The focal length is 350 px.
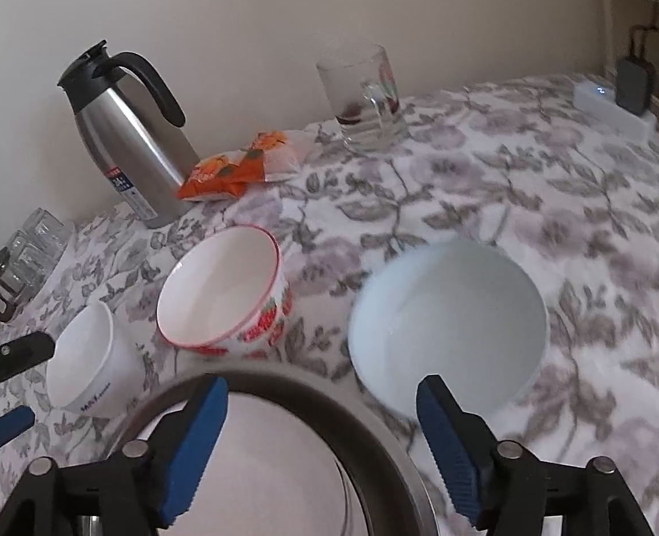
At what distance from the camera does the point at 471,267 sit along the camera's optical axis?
21.0 centimetres

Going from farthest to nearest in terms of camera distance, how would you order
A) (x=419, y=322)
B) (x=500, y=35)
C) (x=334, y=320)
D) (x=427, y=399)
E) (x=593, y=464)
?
(x=500, y=35) → (x=334, y=320) → (x=419, y=322) → (x=427, y=399) → (x=593, y=464)

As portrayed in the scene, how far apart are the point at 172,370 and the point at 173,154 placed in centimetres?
28.8

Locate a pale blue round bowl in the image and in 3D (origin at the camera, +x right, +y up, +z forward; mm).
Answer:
(447, 323), at (75, -35, 213)

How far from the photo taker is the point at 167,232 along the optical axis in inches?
17.67

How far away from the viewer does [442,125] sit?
390mm

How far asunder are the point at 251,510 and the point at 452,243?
205 millimetres

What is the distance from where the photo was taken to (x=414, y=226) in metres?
0.303

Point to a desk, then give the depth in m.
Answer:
(598, 203), 0.248 m

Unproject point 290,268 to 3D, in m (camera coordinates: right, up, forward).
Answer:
(-0.036, 0.000, 0.322)

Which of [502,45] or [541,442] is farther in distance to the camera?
[502,45]

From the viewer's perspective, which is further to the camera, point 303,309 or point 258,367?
point 303,309

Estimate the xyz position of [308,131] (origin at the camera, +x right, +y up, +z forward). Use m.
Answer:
(-0.026, 0.181, 0.442)

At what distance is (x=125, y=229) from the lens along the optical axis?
514mm

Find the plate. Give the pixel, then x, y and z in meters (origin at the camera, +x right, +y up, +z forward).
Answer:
[255,500], at (-0.042, -0.134, 0.168)

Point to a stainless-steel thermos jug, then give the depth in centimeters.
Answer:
(124,135), 37.1 centimeters

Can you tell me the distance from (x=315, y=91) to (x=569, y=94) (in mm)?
378

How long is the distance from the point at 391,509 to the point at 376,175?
12.28 inches

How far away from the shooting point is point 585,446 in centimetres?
15.0

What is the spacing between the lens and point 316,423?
16.6 cm

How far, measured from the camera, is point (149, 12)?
14.44 inches
